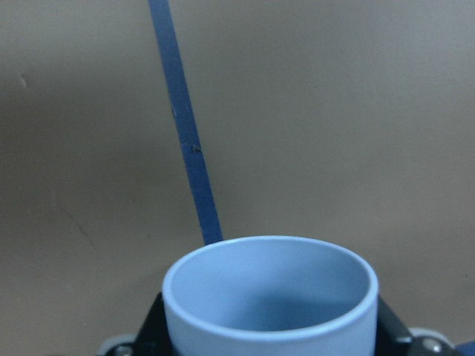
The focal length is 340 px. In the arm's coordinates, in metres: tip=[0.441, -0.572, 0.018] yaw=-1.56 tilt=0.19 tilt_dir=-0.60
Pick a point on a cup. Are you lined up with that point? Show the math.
Cup: pixel (256, 296)
Going straight down, the gripper lands at: (264, 303)
Gap right in the image ≈ -0.003 m
Gap up in the image ≈ 0.002 m
Image right, in the arm's axes = (cos(yaw), sin(yaw)) = (cos(-1.56), sin(-1.56)) = (0.011, -1.000)
Image up, in the arm's axes = (-sin(yaw), cos(yaw)) = (1.000, 0.011)
Move = gap right × image right + gap up × image up = -0.003 × (0.011, -1.000) + 0.002 × (1.000, 0.011) = (0.002, 0.003) m
New position = tip + move = (0.441, -0.572) + (0.002, 0.003) = (0.443, -0.569) m
Distance to move = √(0.002² + 0.003²) = 0.004 m
Lined up (within 0.02 m)? 0.004 < 0.02, so yes
